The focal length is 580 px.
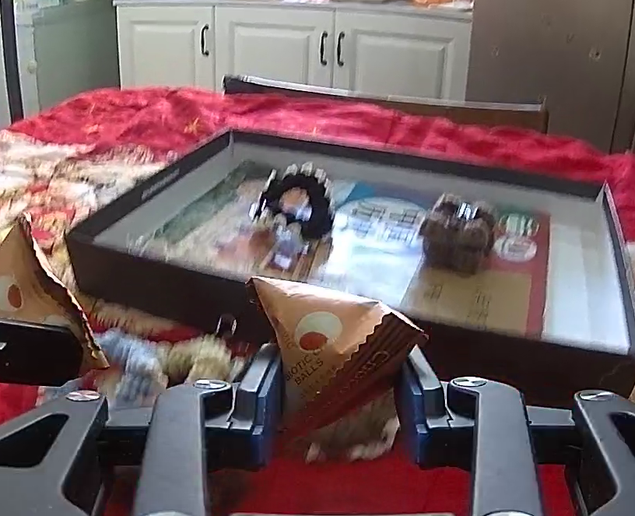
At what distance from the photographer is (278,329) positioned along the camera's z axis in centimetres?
14.0

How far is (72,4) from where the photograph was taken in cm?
195.1

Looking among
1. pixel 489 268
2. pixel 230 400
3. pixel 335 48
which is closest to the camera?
pixel 230 400

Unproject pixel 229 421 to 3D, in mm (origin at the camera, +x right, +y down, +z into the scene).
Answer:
(-16, 29, 100)

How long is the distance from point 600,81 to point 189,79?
1441 millimetres

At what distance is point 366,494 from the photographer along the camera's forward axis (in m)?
0.22

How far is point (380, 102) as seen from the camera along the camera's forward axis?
759 mm

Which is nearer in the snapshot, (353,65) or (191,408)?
(191,408)

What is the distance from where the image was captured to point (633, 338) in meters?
0.25

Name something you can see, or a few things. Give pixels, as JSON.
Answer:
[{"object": "black tray", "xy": [616, 272]}, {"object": "black scrunchie", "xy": [298, 201]}]

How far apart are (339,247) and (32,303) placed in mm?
241

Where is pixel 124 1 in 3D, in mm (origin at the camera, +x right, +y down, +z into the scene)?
(-750, -968, 1985)

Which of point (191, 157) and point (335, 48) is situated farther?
point (335, 48)

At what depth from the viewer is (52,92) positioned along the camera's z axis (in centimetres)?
206.6

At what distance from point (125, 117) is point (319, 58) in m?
1.31

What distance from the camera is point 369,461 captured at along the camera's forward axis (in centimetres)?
23.4

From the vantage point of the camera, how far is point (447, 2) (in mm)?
1735
